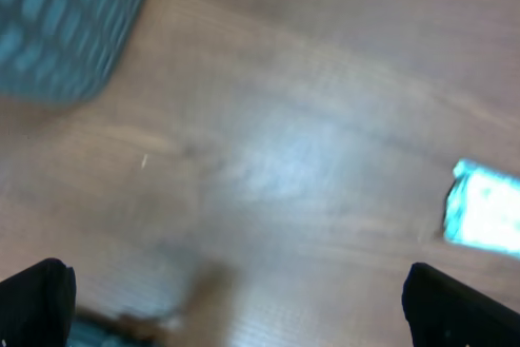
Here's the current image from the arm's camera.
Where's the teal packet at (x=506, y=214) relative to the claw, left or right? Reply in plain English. To reach the teal packet at (x=506, y=214), the hand has to go right.
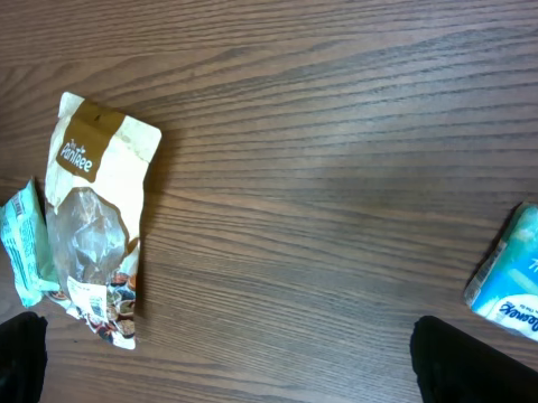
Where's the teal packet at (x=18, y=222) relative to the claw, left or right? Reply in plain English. To reach the teal packet at (x=18, y=222), the hand has to go left.
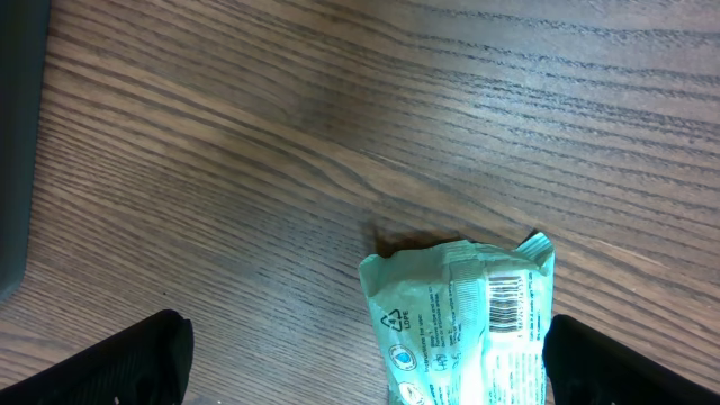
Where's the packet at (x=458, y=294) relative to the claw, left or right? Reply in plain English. To reach the packet at (x=458, y=294), the hand has to go right.
